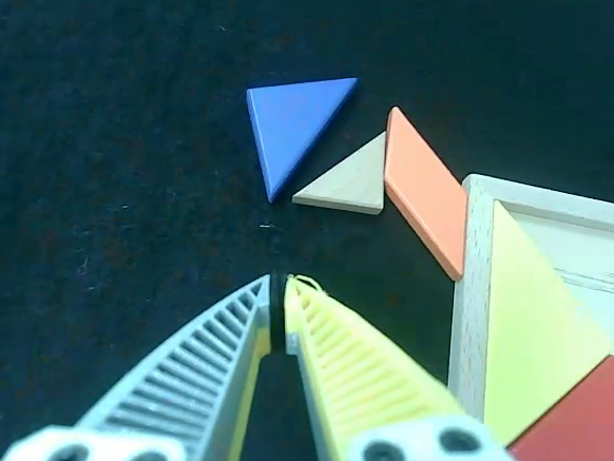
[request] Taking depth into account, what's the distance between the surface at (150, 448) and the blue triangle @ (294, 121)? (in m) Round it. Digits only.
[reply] 0.14
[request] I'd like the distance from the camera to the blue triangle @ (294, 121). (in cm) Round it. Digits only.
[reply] 19
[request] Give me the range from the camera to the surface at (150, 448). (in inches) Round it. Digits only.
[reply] 3
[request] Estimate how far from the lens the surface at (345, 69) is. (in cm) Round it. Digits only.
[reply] 21
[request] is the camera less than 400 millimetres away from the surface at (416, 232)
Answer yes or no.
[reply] Yes
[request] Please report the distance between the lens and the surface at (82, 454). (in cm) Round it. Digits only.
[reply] 7
